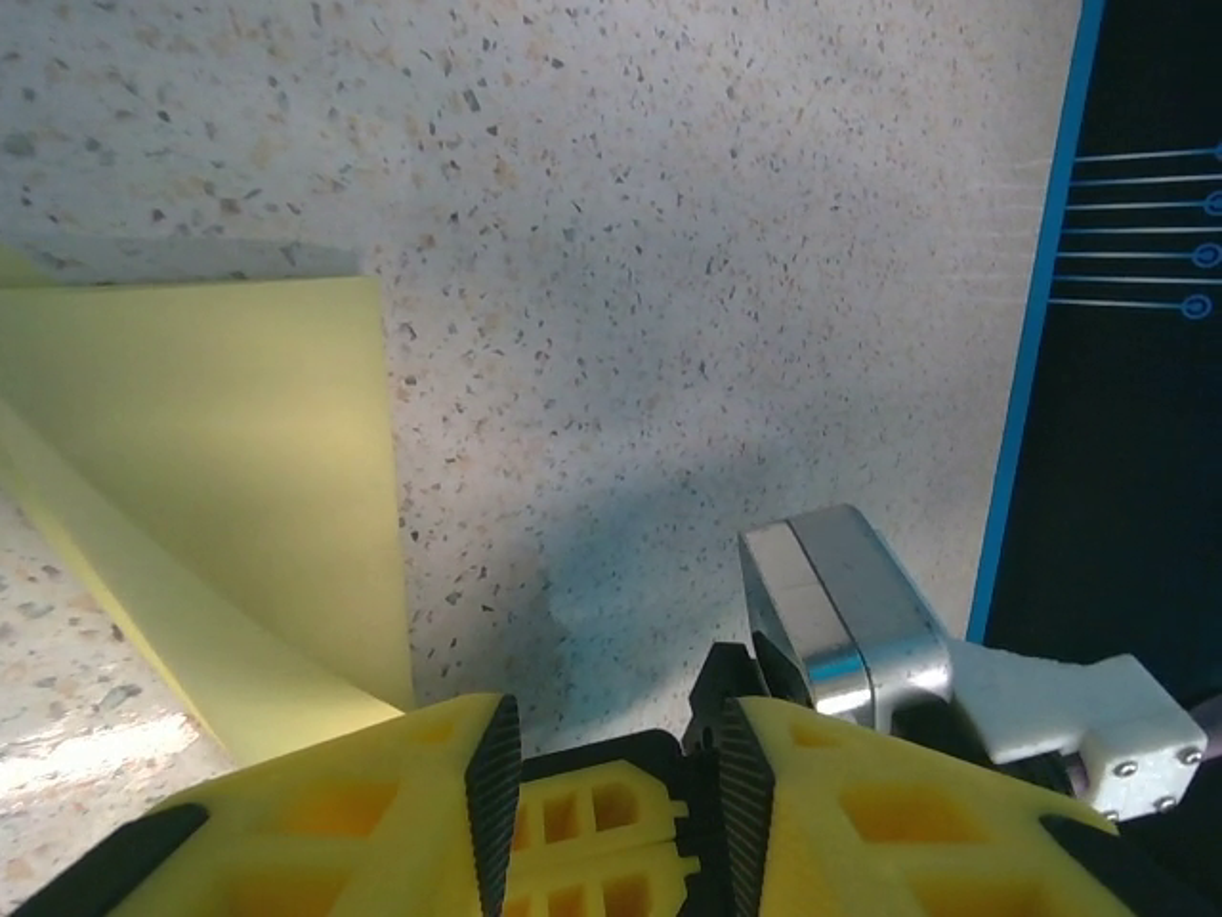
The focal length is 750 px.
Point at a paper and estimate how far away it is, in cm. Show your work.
Location: (197, 430)
Edges: (182, 287), (218, 737)
Span in the image = √((218 − 182)² + (737 − 287)²) = 451 px
Real span ≈ 8.4 cm
Distance from the camera = focal length × real span / span in the image = 750 × 8.4 / 451 = 14.0 cm
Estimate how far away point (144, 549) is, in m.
0.126
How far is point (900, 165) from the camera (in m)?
0.329
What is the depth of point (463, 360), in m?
0.171
